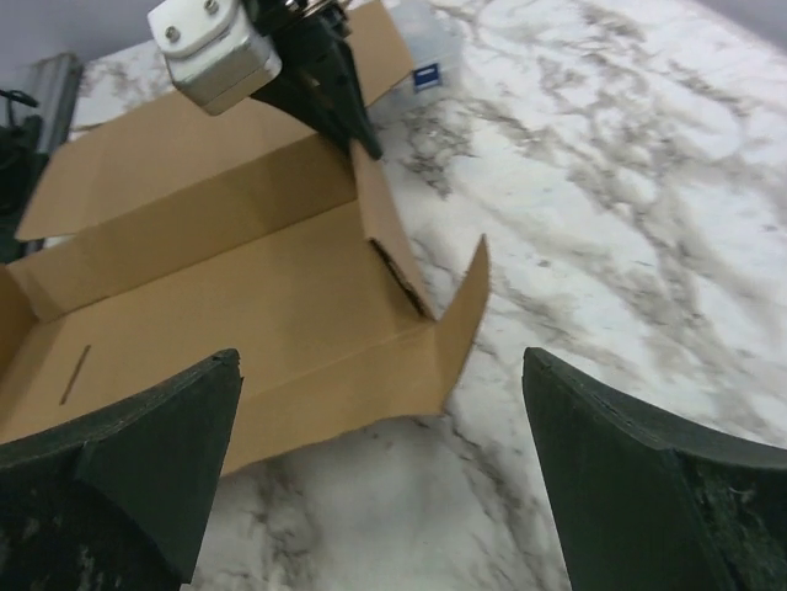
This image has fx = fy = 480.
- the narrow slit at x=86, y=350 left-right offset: Left by 0.236 m.
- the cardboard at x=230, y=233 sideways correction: Left by 0.131 m.
